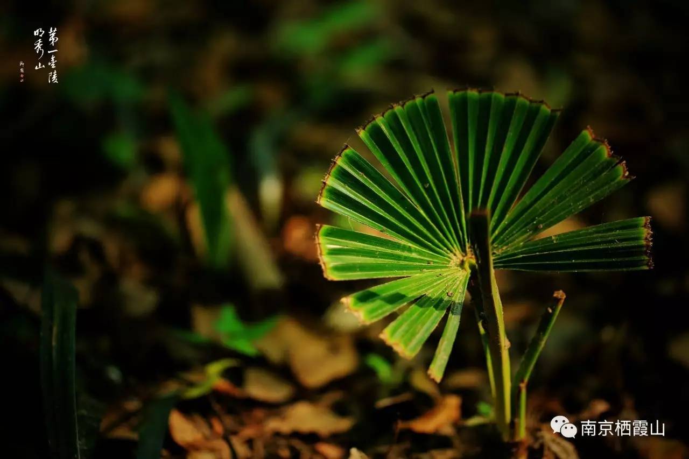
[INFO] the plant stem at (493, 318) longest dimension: 9cm
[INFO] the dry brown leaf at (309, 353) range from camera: 44cm
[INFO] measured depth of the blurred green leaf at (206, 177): 48cm
